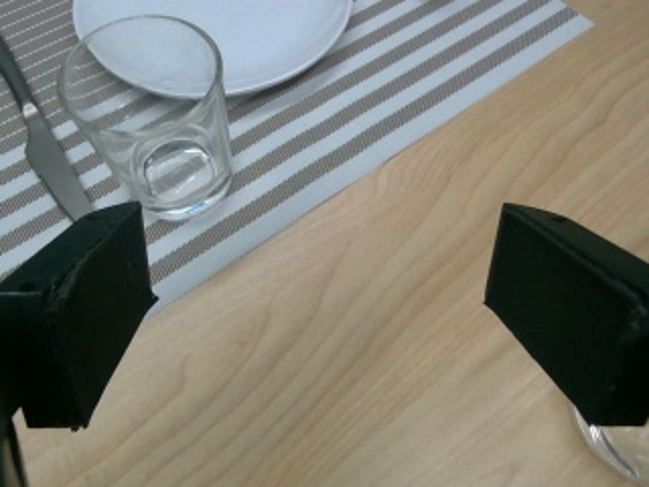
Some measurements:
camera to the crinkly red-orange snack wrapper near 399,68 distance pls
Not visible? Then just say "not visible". not visible
I need the actual distance from the surface at 639,80 to the striped placemat near 428,96, not the on-screen one. Not visible? Then just say "not visible". 16.4cm
What's the z-distance of the surface at 47,236 from the camera? The surface at 47,236 sits about 24.5cm away.
